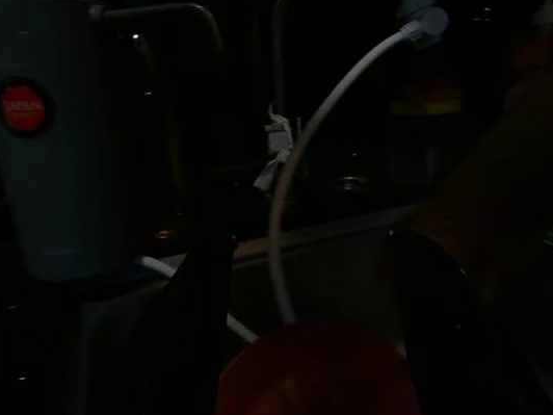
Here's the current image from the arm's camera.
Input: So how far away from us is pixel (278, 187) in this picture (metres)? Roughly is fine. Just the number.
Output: 0.40
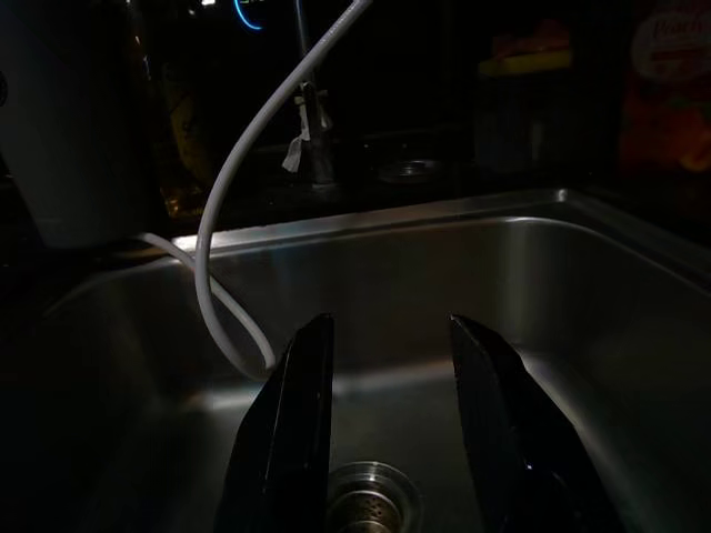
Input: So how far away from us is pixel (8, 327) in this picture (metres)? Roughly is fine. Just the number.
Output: 0.36
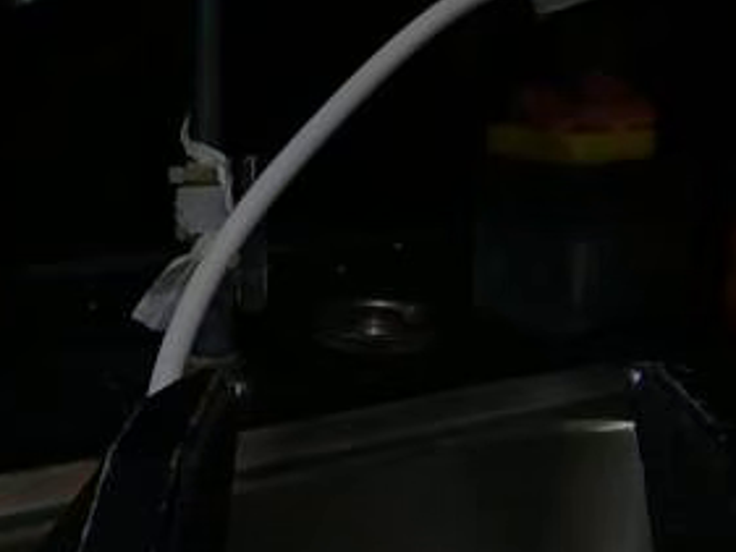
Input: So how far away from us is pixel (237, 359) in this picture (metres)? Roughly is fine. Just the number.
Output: 0.58
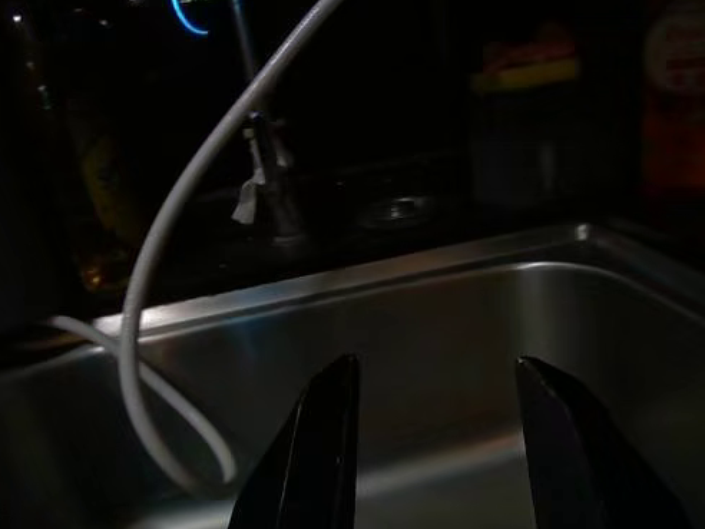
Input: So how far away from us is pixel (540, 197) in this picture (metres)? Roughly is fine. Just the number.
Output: 0.52
